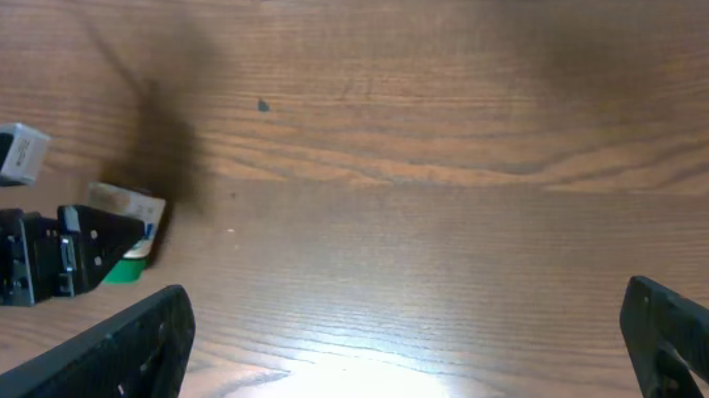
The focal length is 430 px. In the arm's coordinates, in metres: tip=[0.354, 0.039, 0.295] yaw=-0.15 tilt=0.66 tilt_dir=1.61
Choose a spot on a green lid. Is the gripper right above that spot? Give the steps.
Green lid: at (124, 275)
Where the gripper would land: (445, 272)
Offset right in the picture ≈ -0.295 m
Offset up in the picture ≈ -0.006 m
Picture right, in the arm's axes = (cos(yaw), sin(yaw)) = (cos(-0.15), sin(-0.15)) = (0.989, -0.149)
Picture up, in the arm's axes = (-sin(yaw), cos(yaw)) = (0.149, 0.989)
Move = offset right × picture right + offset up × picture up = -0.295 × (0.989, -0.149) + (-0.006) × (0.149, 0.989) = (-0.293, 0.038) m
Target = tip + move = (0.354, 0.039) + (-0.293, 0.038) = (0.061, 0.077) m
Distance to move = √((-0.293)² + 0.038²) = 0.295 m
Lined up (within 0.02 m)? 0.295 ≥ 0.02, so no
